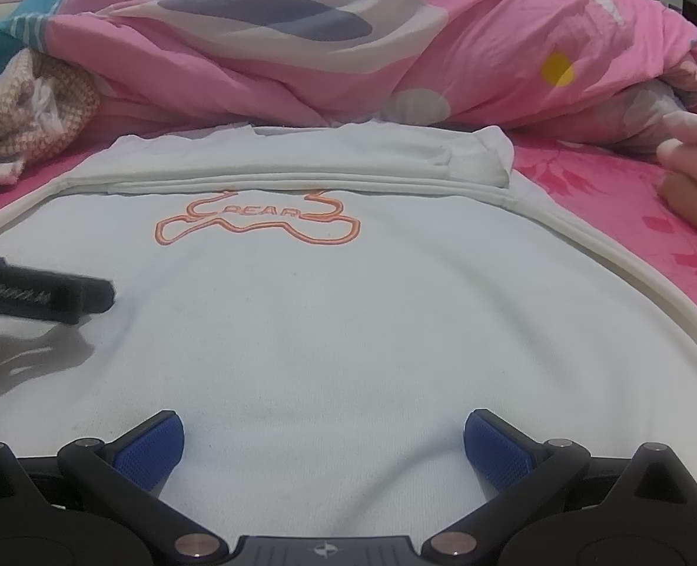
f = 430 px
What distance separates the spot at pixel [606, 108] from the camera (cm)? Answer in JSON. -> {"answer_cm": 56.4}
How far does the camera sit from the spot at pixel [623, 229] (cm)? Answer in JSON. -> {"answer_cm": 34.8}
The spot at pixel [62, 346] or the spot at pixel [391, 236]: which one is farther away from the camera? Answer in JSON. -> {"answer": "spot at pixel [391, 236]"}
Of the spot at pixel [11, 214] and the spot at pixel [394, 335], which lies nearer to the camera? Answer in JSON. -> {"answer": "spot at pixel [394, 335]"}
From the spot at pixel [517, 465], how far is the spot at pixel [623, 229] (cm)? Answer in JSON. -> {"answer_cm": 34.3}
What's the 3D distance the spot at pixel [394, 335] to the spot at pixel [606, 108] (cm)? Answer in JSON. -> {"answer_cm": 61.7}
